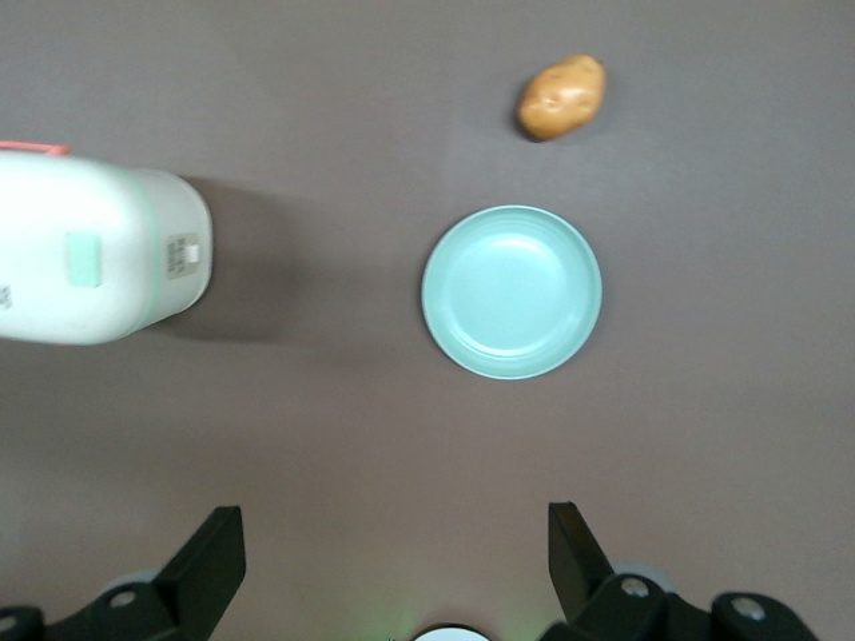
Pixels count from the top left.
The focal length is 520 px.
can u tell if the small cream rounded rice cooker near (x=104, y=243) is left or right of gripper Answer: left
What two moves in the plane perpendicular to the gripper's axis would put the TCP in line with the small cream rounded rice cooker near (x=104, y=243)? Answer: 10.3 in to the left, 3.2 in up
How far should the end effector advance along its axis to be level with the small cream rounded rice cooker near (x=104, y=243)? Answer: approx. 10.9 in
